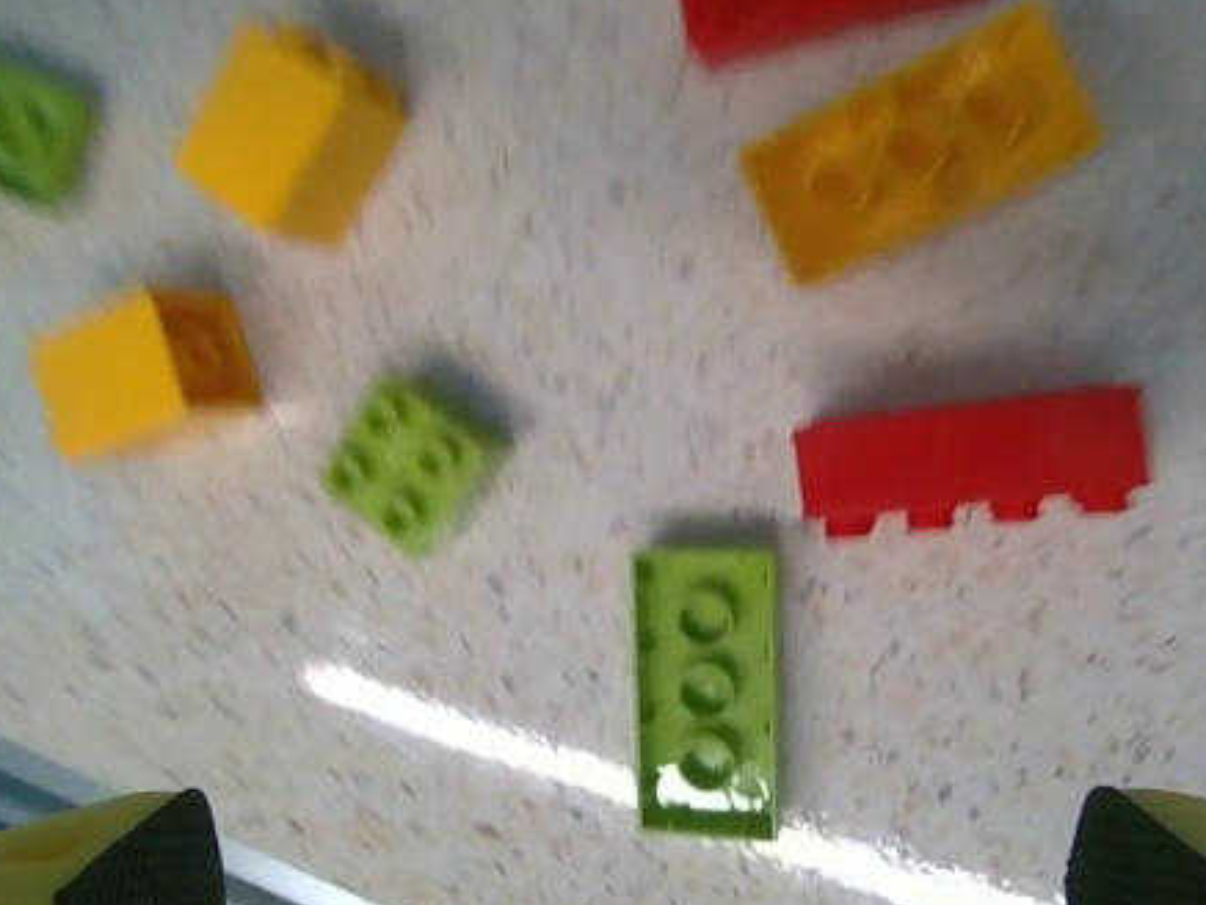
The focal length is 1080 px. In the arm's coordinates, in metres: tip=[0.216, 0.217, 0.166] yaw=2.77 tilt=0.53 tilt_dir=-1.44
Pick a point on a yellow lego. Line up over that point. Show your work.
Yellow lego: pixel (989, 114)
Spot straight below the gripper: (829, 597)
Offset right in the picture ≈ 0.034 m
Offset up in the picture ≈ 0.097 m
Picture right, in the arm's axes = (cos(yaw), sin(yaw)) = (cos(2.77), sin(2.77)) = (-0.932, 0.363)
Picture up, in the arm's axes = (-sin(yaw), cos(yaw)) = (-0.363, -0.932)
Move = offset right × picture right + offset up × picture up = 0.034 × (-0.932, 0.363) + 0.097 × (-0.363, -0.932) = (-0.067, -0.078) m
Target = tip + move = (0.216, 0.217) + (-0.067, -0.078) = (0.149, 0.139) m
Distance to move = √((-0.067)² + (-0.078)²) = 0.103 m
Already lined up (within 0.02 m)? 0.103 ≥ 0.02, so no
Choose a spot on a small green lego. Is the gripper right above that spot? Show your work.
Small green lego: pixel (707, 600)
Spot straight below the gripper: (829, 597)
Offset right in the picture ≈ -0.026 m
Offset up in the picture ≈ 0.000 m
Picture right, in the arm's axes = (cos(yaw), sin(yaw)) = (cos(2.77), sin(2.77)) = (-0.932, 0.363)
Picture up, in the arm's axes = (-sin(yaw), cos(yaw)) = (-0.363, -0.932)
Move = offset right × picture right + offset up × picture up = -0.026 × (-0.932, 0.363) + 0.000 × (-0.363, -0.932) = (0.024, -0.009) m
Target = tip + move = (0.216, 0.217) + (0.024, -0.009) = (0.240, 0.208) m
Distance to move = √(0.024² + (-0.009)²) = 0.026 m
Lined up (within 0.02 m)? 0.026 ≥ 0.02, so no
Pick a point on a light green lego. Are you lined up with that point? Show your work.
Light green lego: pixel (12, 128)
Spot straight below the gripper: (829, 597)
Offset right in the picture ≈ -0.211 m
Offset up in the picture ≈ 0.121 m
Picture right, in the arm's axes = (cos(yaw), sin(yaw)) = (cos(2.77), sin(2.77)) = (-0.932, 0.363)
Picture up, in the arm's axes = (-sin(yaw), cos(yaw)) = (-0.363, -0.932)
Move = offset right × picture right + offset up × picture up = -0.211 × (-0.932, 0.363) + 0.121 × (-0.363, -0.932) = (0.153, -0.189) m
Target = tip + move = (0.216, 0.217) + (0.153, -0.189) = (0.369, 0.028) m
Distance to move = √(0.153² + (-0.189)²) = 0.243 m
Lined up (within 0.02 m)? 0.243 ≥ 0.02, so no
